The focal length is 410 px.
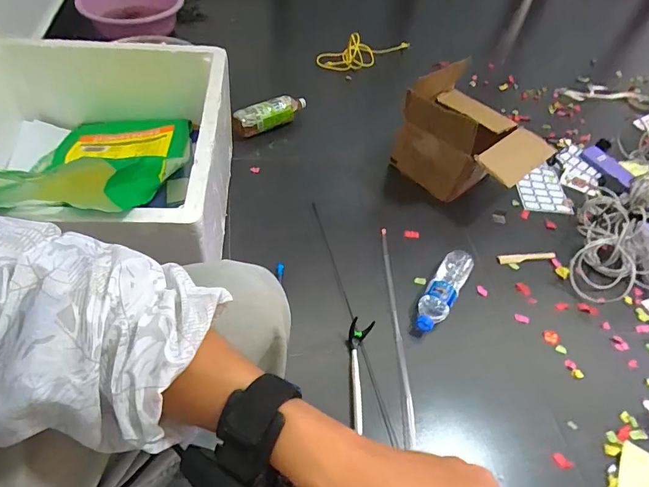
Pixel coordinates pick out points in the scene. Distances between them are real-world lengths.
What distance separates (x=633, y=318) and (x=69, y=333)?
107.3cm

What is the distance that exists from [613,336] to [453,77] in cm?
70.3

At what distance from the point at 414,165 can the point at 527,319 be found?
45.3 centimetres

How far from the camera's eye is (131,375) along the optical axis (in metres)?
0.231

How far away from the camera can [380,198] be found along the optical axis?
111.1cm

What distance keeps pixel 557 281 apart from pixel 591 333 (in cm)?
12.6

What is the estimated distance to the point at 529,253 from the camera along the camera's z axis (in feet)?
3.353

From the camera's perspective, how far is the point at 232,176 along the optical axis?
1.081 m

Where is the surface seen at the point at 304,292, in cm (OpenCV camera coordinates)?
(-4.7, 10.8, 89.6)

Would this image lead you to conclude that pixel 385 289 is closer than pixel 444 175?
Yes

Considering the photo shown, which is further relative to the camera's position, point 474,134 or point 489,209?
point 489,209

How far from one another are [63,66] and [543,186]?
1255 millimetres

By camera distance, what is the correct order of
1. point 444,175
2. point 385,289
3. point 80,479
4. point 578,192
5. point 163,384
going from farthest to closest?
point 578,192, point 444,175, point 385,289, point 80,479, point 163,384

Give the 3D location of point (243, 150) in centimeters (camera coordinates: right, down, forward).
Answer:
(-23.6, -26.7, 115.1)

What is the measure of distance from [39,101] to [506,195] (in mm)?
1187

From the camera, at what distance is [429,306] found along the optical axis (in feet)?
2.842

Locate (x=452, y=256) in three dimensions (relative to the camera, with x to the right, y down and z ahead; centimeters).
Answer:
(28.5, 2.8, 95.0)

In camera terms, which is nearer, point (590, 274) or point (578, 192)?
point (590, 274)

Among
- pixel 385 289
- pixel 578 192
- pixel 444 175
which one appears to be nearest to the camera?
pixel 385 289

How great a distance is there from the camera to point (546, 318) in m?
0.920

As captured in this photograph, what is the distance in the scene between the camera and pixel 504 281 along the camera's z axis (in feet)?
3.168

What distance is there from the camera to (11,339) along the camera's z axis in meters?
0.236

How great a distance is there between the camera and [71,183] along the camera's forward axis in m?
0.698
